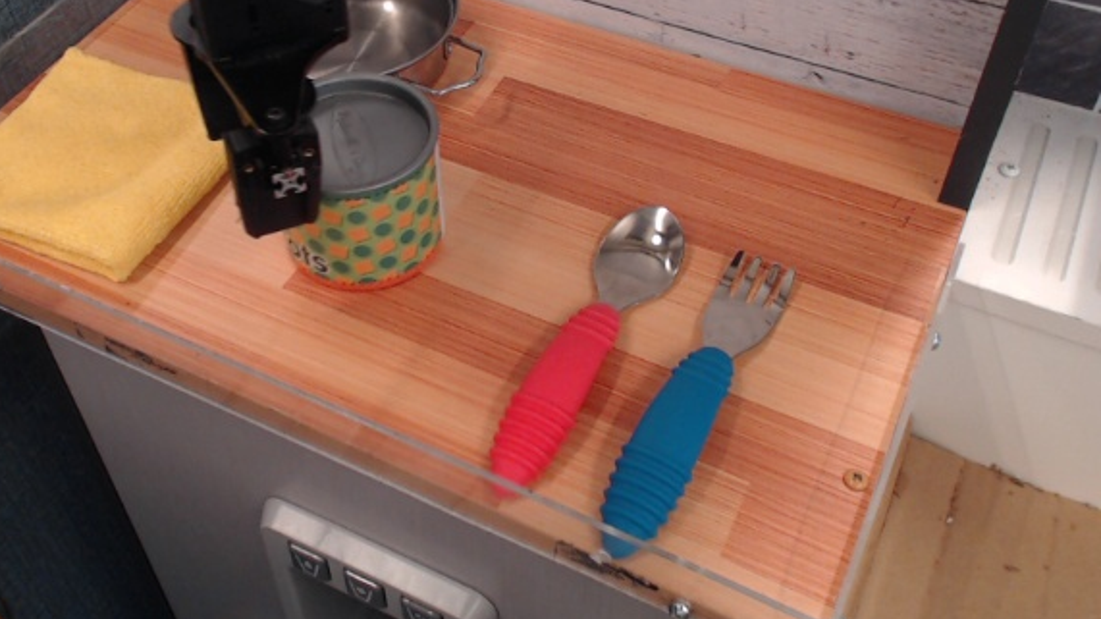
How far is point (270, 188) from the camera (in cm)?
38.1
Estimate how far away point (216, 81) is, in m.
0.430
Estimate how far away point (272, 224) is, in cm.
40.6
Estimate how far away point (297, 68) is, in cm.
37.3
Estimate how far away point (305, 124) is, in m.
0.376
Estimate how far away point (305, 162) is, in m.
0.380
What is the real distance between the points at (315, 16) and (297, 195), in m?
0.064
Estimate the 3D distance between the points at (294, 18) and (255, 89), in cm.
2.7
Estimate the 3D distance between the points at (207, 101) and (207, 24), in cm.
7.6
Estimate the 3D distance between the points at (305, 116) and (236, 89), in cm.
2.5
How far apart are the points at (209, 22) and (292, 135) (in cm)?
4.3
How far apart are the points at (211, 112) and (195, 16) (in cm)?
6.8
